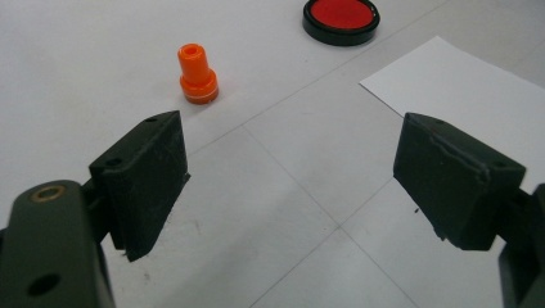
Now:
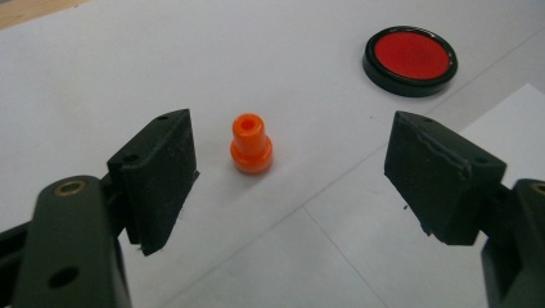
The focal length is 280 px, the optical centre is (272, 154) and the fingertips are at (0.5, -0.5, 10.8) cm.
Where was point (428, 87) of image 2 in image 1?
[355, 36]
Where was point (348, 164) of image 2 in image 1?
[284, 94]
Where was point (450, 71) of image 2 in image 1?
[374, 22]
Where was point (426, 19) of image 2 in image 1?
out of view
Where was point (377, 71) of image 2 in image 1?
[311, 24]
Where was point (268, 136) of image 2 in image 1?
[211, 69]
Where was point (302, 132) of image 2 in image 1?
[246, 72]
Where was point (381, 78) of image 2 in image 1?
[316, 31]
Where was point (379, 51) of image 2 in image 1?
[315, 9]
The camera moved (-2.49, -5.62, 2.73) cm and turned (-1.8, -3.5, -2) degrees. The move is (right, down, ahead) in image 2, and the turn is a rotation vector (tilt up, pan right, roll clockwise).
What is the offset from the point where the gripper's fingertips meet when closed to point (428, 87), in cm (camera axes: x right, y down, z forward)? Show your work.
Match in image 1: (355, 36)
Lens distortion: small
With the camera's turn undone = (355, 36) rotated by (1.8, 3.5, 2) degrees = (380, 26)
Parallax in y = 26 - 87 = -61 px
Pixels from centre = 26 - 154 = -128 px
Depth = (focal length * move down - pixels from centre * move ahead) / parallax = (280 * (-5.62) - (-128) * 2.73) / (-61) = (-1573.6 - (-349.44)) / (-61) = -1224.16 / (-61) = 20.1 cm
Right of the camera = (x - centre x) * depth / focal length = (428 - 272) * 20.1 / 280 = 11.2 cm
Down from the camera = (y - centre y) * depth / focal length = (87 - 154) * 20.1 / 280 = -4.8 cm
Offset = (right, down, depth) - fingertips = (11.2, -4.8, 20.1) - (0.5, -0.5, 10.8) = (10.7, -4.3, 9.3) cm
Between the fingers? no
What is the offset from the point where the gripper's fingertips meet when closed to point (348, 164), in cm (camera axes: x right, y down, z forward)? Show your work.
Match in image 1: (284, 94)
Lens distortion: small
With the camera's turn undone = (284, 94) rotated by (1.8, 3.5, 2) degrees = (304, 85)
Parallax in y = 85 - 164 = -79 px
Pixels from centre = 85 - 154 = -69 px
Depth = (focal length * move down - pixels from centre * move ahead) / parallax = (280 * (-5.62) - (-69) * 2.73) / (-79) = (-1573.6 - (-188.37)) / (-79) = -1385.23 / (-79) = 17.5 cm
Right of the camera = (x - centre x) * depth / focal length = (348 - 272) * 17.5 / 280 = 4.8 cm
Down from the camera = (y - centre y) * depth / focal length = (164 - 154) * 17.5 / 280 = 0.6 cm
Offset = (right, down, depth) - fingertips = (4.8, 0.6, 17.5) - (0.5, -0.5, 10.8) = (4.3, 1.1, 6.7) cm
Between the fingers? no
